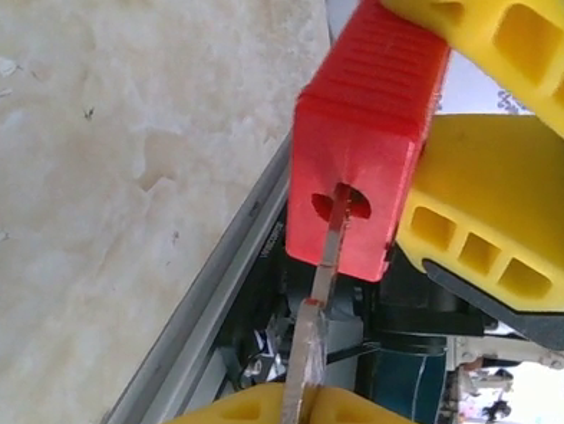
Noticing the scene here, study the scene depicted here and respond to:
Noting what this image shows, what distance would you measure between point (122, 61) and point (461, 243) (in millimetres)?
179

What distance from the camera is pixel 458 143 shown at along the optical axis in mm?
139

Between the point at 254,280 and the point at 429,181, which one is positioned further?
the point at 254,280

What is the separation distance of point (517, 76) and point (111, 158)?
0.184 meters

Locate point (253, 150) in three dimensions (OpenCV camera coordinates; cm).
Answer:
(-2.0, -4.3, 39.1)

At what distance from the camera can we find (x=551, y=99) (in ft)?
0.316

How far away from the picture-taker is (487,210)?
126 mm

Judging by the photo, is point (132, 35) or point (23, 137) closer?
point (23, 137)

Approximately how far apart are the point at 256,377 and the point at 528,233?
29.0 centimetres

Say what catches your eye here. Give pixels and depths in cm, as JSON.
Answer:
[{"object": "thin key", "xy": [309, 334], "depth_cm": 7.6}]

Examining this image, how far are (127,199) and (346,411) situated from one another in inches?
7.58

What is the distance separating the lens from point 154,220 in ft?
0.903

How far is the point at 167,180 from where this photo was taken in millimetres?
285

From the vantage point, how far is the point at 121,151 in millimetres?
249

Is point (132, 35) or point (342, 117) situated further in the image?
point (132, 35)

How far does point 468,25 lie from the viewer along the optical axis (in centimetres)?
9.7

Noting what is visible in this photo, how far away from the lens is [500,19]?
94 mm

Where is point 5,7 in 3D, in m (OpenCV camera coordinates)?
(-0.092, -0.067, 0.187)
